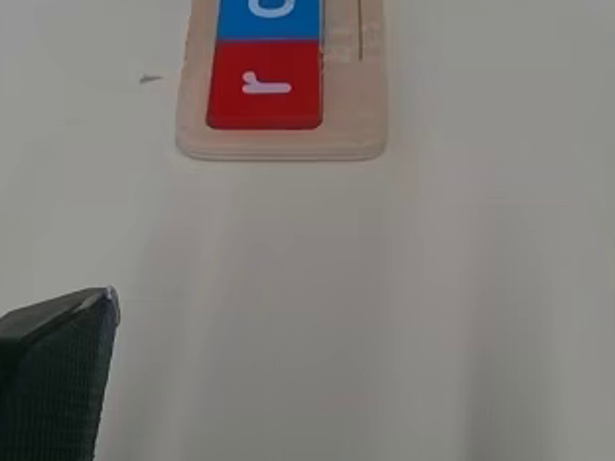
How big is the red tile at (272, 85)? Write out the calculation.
True size ~ 3.2 cm
Edges: (211, 85), (320, 85)
Size in pixels = 320 - 211 = 109 px
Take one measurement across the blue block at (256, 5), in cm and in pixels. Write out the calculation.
True size ~ 3.2 cm
Edges: (221, 5), (320, 5)
Size in pixels = 320 - 221 = 99 px
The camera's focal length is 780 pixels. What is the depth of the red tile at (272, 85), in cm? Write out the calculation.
Distance = focal length * true size / size in pixels = 780 * 3.2 / 109 = 22.9 cm
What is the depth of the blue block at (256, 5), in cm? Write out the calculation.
Distance = focal length * true size / size in pixels = 780 * 3.2 / 99 = 25.2 cm
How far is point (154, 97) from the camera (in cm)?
23.4
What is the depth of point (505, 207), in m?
0.210
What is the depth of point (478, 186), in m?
0.214
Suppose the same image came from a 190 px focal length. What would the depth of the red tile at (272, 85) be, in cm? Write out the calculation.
Distance = focal length * true size / size in pixels = 190 * 3.2 / 109 = 5.6 cm
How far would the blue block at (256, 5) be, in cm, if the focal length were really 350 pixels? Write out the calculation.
Distance = focal length * true size / size in pixels = 350 * 3.2 / 99 = 11.3 cm
